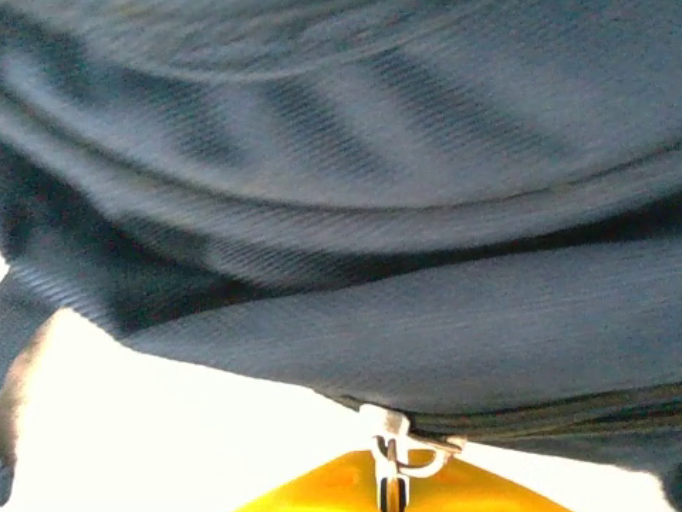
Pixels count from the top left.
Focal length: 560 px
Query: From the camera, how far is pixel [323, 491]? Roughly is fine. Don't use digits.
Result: Seventy-six millimetres
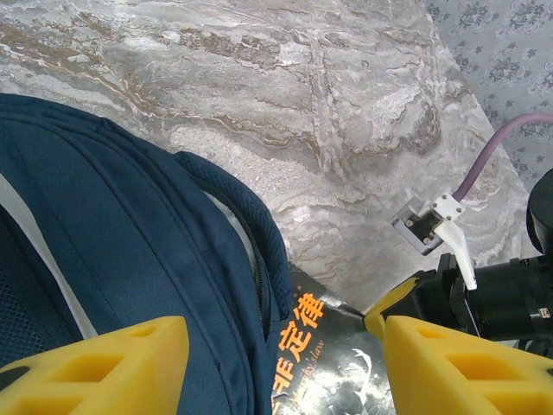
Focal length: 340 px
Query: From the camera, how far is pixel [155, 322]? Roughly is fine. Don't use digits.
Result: Eighty-six millimetres
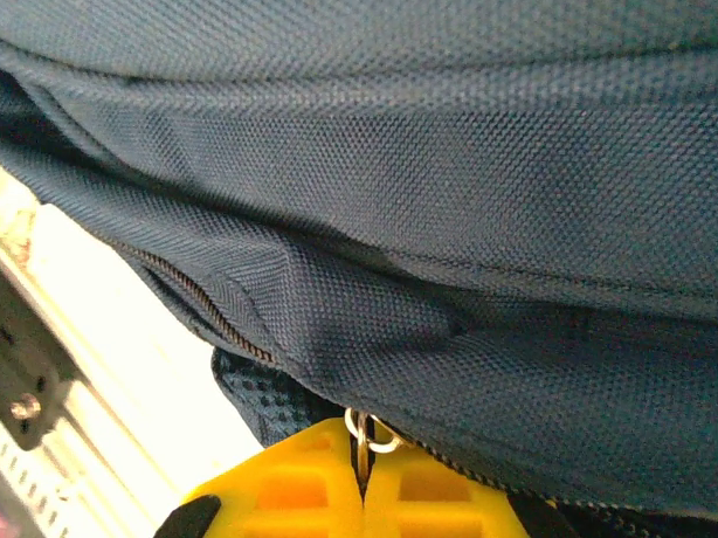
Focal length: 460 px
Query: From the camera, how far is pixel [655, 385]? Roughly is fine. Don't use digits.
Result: Sixty-three millimetres
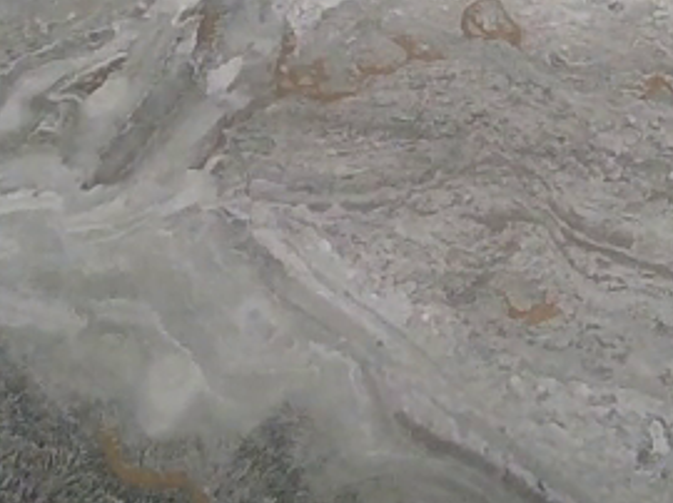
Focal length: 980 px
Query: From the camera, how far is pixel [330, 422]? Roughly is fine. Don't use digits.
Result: One hundred sixty-six millimetres
